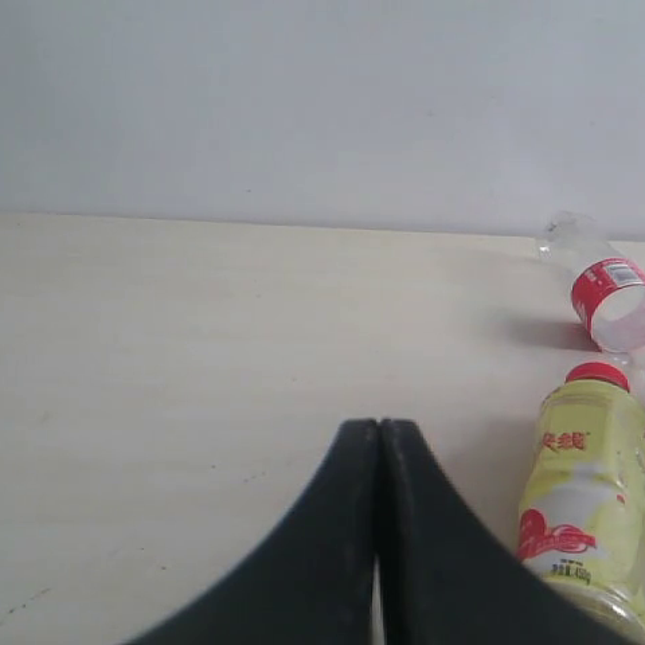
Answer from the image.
[INFO] the bottle at (626, 315) from gripper fingertips (cm): 41.4
